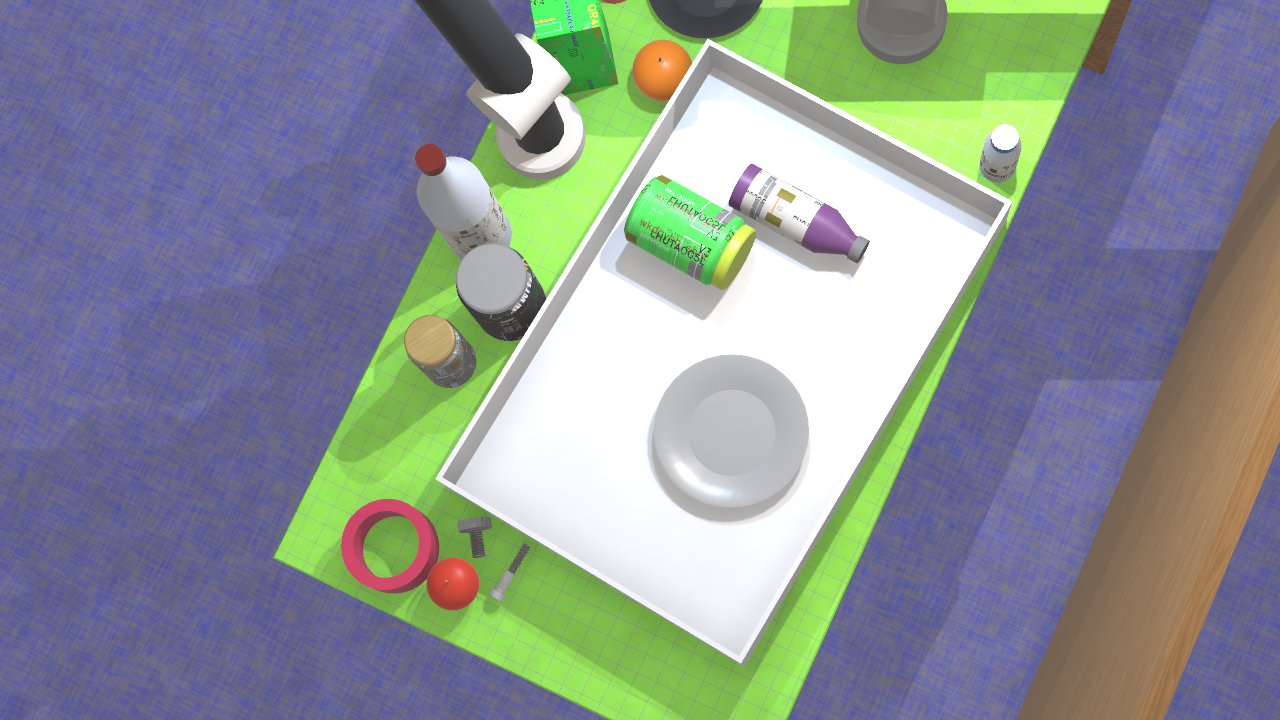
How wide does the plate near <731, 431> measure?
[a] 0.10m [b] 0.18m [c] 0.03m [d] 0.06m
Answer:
b
